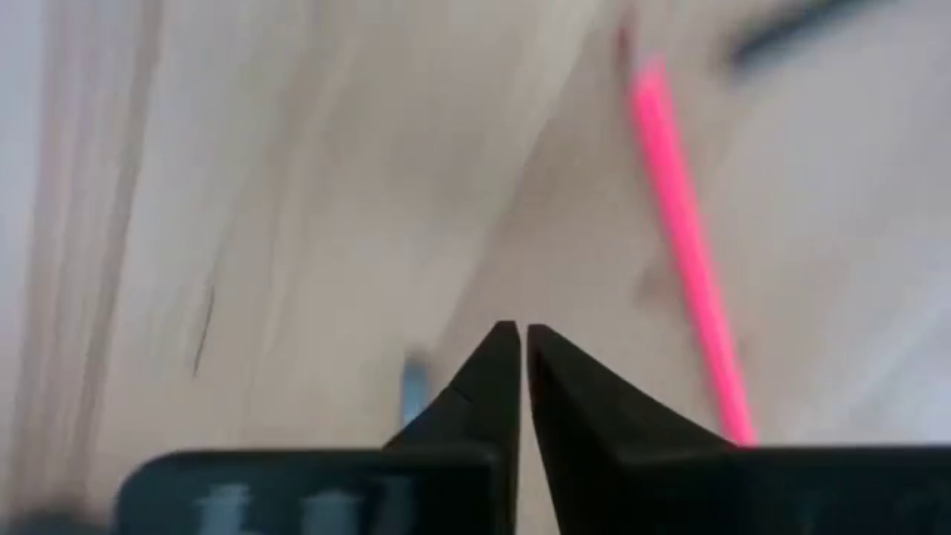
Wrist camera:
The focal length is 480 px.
<question>Which way and how far, horizontally and vertically, to line the fingers up with the pink pencil near column 687, row 245?</question>
<answer>Right: 5.0 centimetres, up: 1.4 centimetres.</answer>
<question>What's the along-axis gap between the gripper tips and the pink pencil near column 687, row 245?</question>
<answer>Approximately 3.3 centimetres.</answer>
